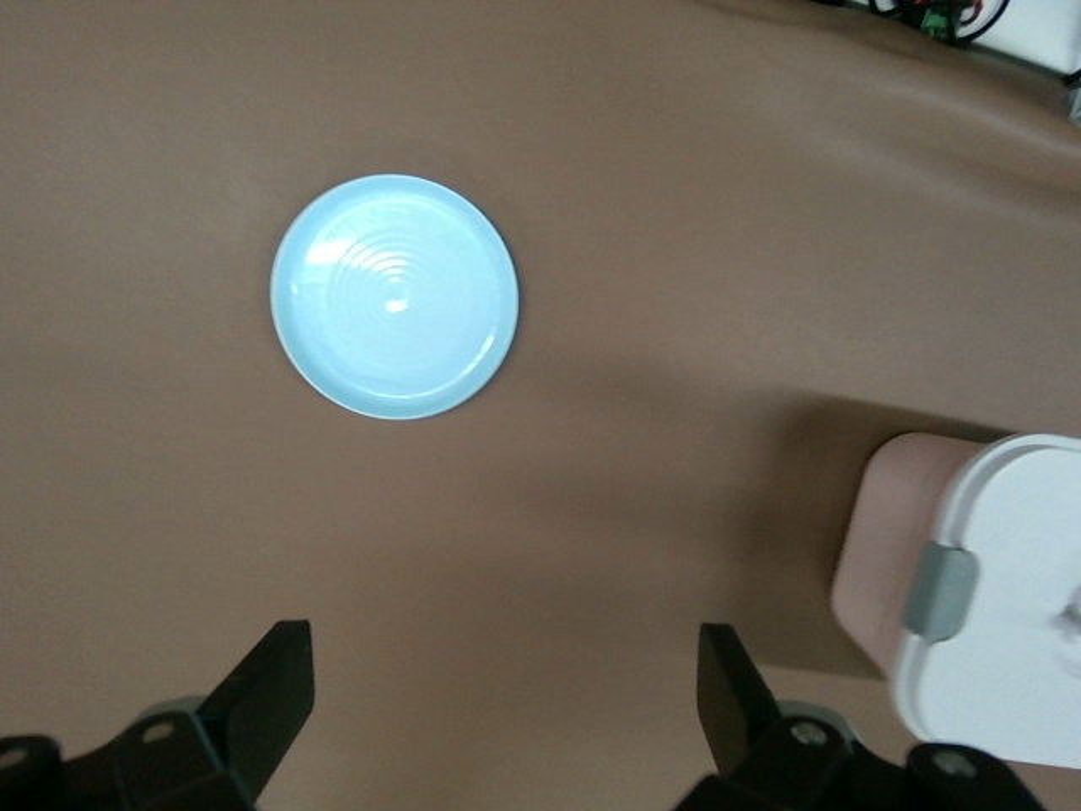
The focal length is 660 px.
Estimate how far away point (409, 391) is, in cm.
52.6
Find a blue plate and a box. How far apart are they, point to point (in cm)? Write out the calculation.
Blue plate: pixel (396, 296), depth ≈ 51.3 cm
Box: pixel (997, 592), depth ≈ 44.4 cm
Difference in the image plane ≈ 47.7 cm
Depth difference = 51.3 − 44.4 = 6.9 cm
Straight-line distance = √(difference in the image plane² + depth difference²) = √(47.7² + 6.9²) = 48.2 cm
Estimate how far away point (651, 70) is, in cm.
51.3
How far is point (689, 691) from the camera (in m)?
0.604
